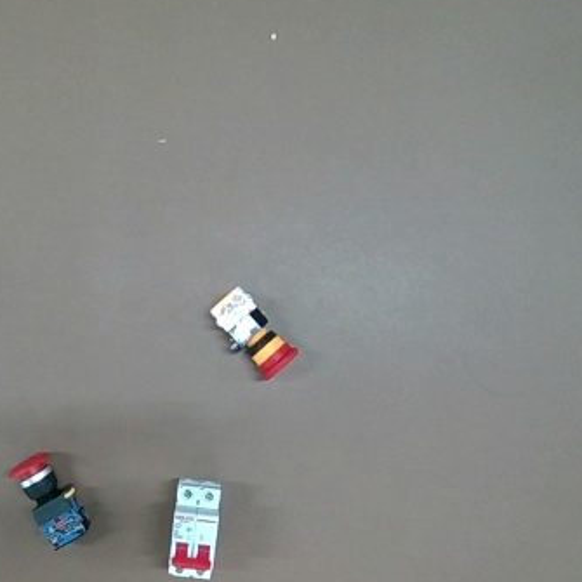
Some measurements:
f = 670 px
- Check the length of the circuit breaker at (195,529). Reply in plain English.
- Roughly 7.7 cm at its longest.
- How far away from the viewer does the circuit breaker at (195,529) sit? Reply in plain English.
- Around 52.9 cm.
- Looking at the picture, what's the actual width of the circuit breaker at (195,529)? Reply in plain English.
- Probably around 3.5 cm.
